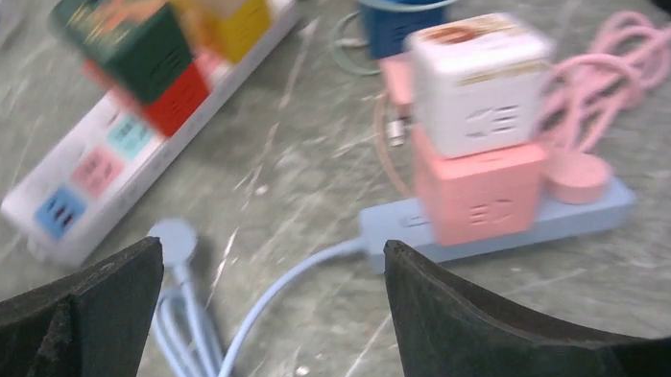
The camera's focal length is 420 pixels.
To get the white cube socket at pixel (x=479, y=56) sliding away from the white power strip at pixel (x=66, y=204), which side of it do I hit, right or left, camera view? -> left
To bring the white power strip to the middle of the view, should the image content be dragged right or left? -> right
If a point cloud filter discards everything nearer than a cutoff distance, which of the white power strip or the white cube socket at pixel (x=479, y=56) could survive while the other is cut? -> the white power strip
